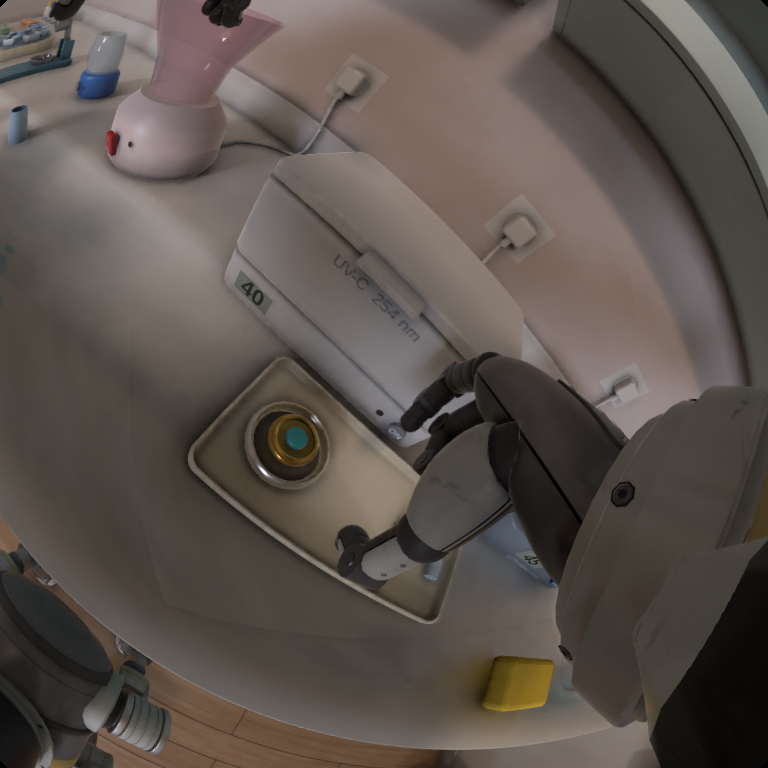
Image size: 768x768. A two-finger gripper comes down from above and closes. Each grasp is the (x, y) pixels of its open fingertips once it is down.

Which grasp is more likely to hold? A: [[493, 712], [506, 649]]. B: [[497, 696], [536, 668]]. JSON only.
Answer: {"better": "A", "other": "finger_hits_object"}

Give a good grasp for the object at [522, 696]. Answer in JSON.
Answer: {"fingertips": [[504, 714], [520, 649]]}

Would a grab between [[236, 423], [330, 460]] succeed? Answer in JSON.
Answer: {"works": true}

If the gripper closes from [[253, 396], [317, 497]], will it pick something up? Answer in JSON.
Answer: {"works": true}

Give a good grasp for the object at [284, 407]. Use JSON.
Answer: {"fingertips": [[250, 400], [319, 493]]}

